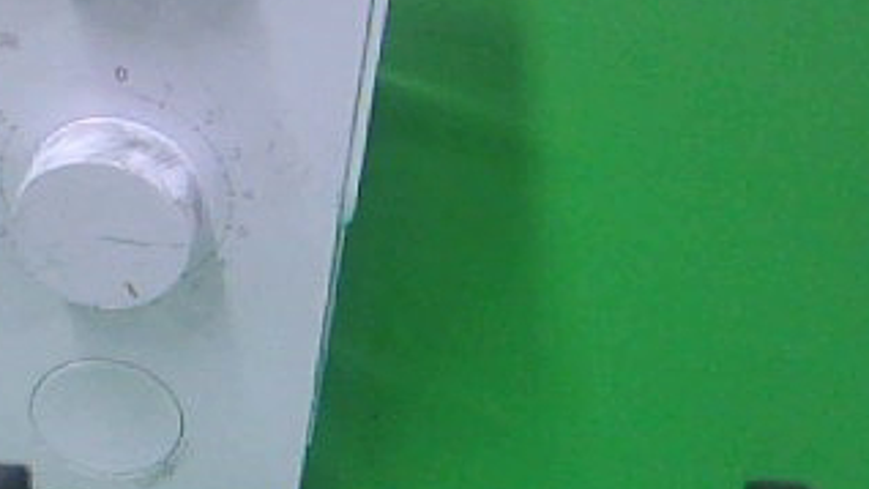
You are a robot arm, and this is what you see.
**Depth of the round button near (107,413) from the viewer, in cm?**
31.8

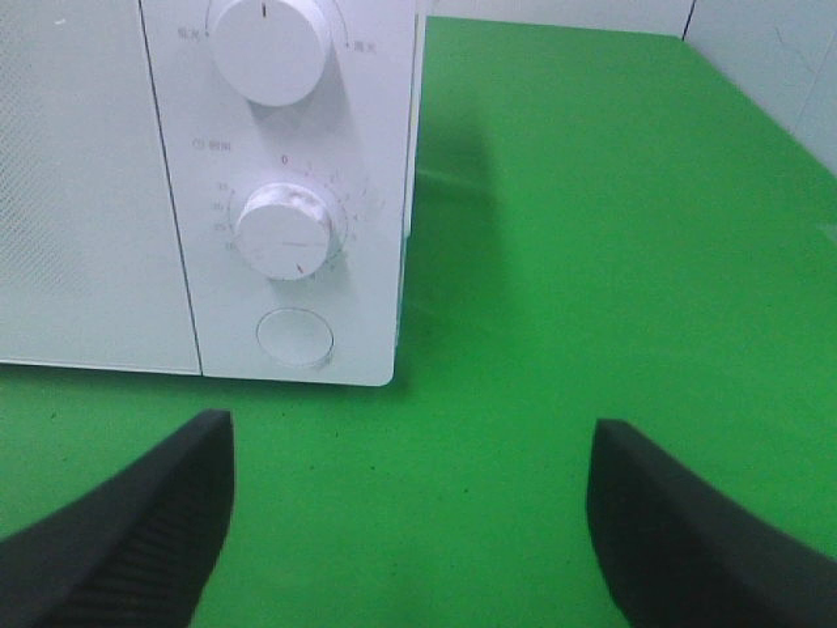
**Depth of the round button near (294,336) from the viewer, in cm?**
30.5

